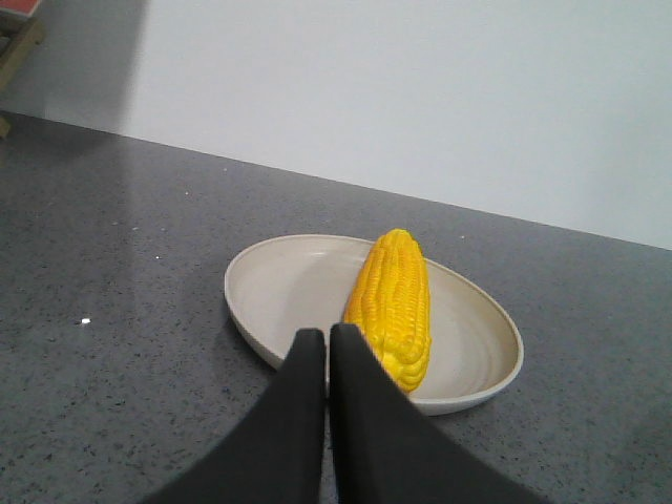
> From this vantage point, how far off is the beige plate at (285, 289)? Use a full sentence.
From the lens, the beige plate at (285, 289) is about 375 mm away.
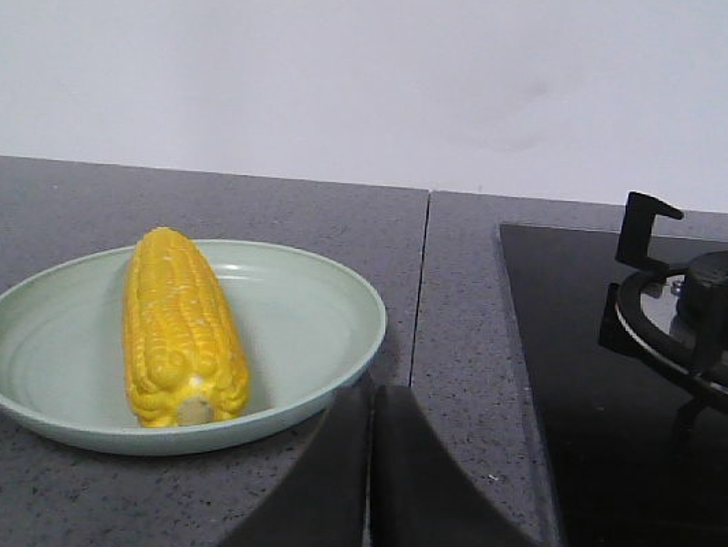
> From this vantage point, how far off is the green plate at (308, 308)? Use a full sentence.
From the lens, the green plate at (308, 308) is about 397 mm away.
